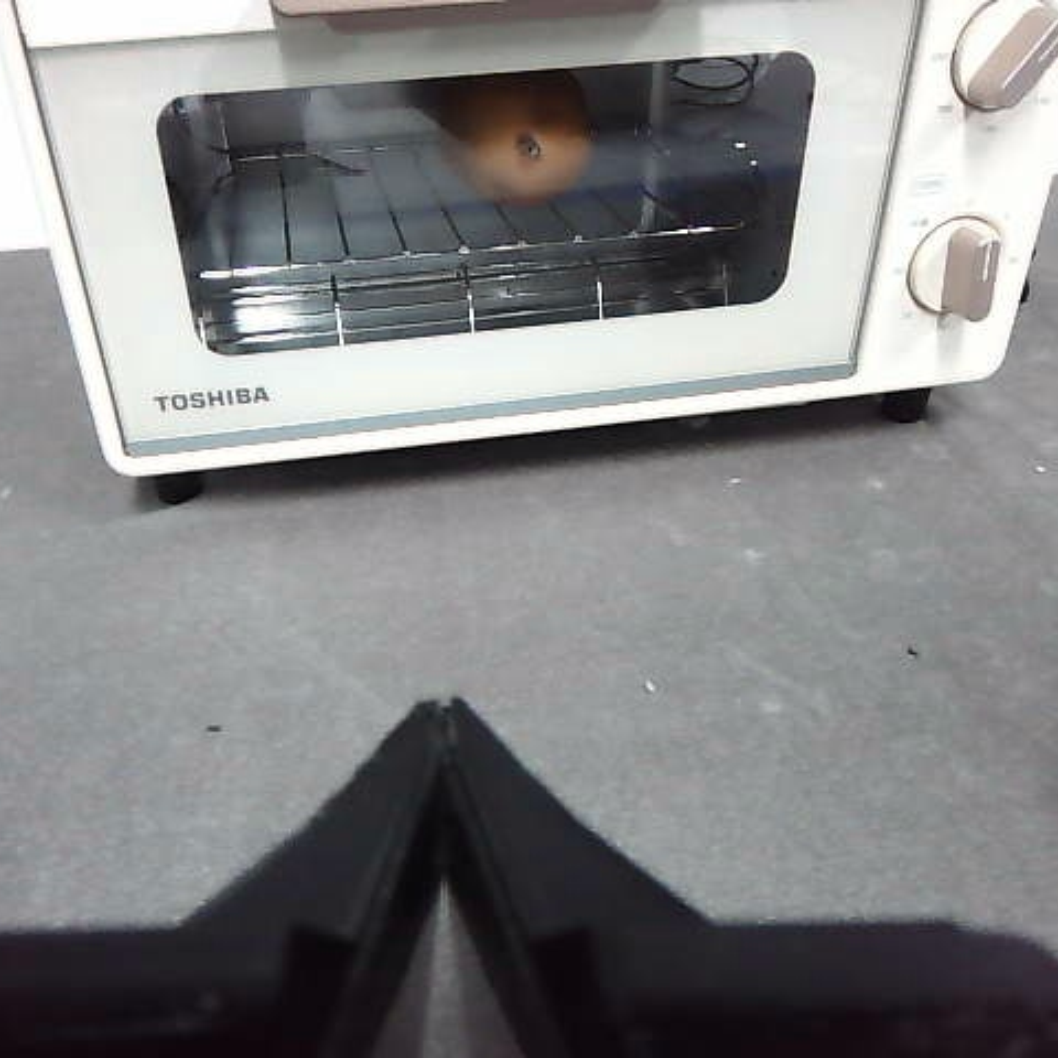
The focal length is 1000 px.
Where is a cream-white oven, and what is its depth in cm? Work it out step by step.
Pixel: (534, 378)
Endpoints: (51, 252), (1032, 252)
Size in pixels = 1032 - 51 = 981 px
Physical size ~ 35.4 cm
Distance = focal length * physical size / size in pixels = 1000 * 35.4 / 981 = 36.1 cm
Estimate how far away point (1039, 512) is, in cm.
37.4
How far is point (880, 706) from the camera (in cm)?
29.2
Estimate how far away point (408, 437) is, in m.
0.387
